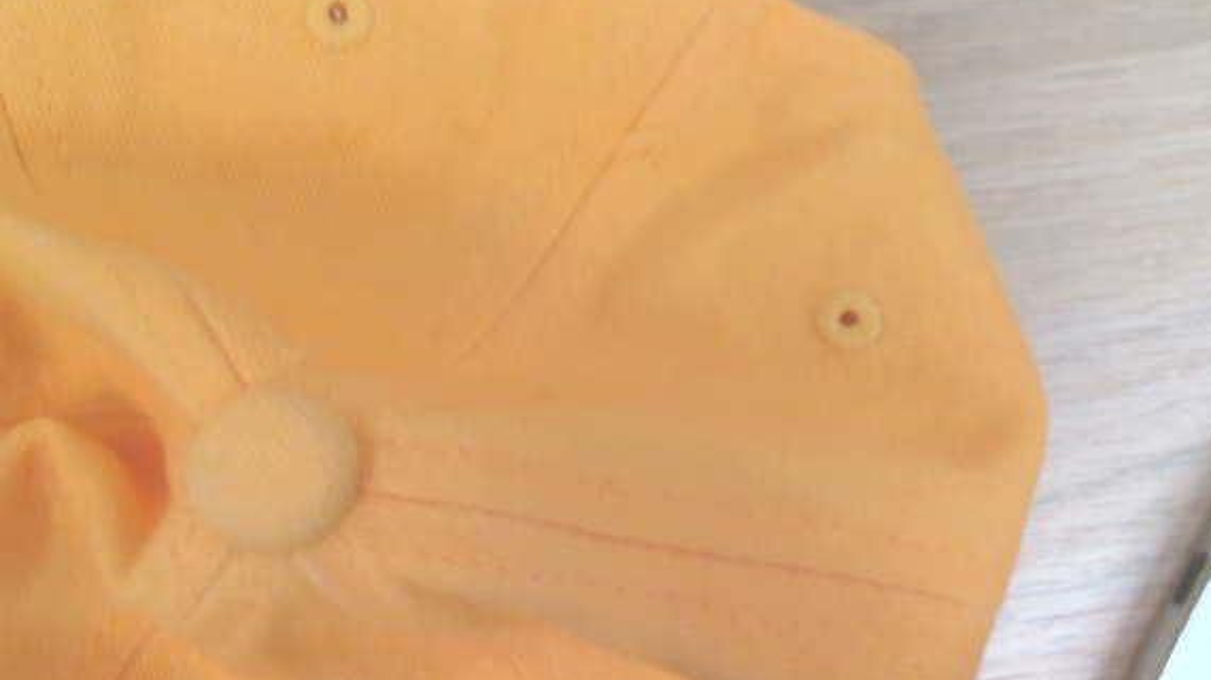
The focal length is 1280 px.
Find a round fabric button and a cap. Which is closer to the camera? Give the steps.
Round fabric button: pixel (277, 457), depth ~ 12.2 cm
Cap: pixel (513, 334), depth ~ 15.4 cm
Comparison: 12.2 < 15.4
Answer: round fabric button
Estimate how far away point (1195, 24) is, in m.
0.216
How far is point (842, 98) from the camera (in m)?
0.164
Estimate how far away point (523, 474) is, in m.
0.127
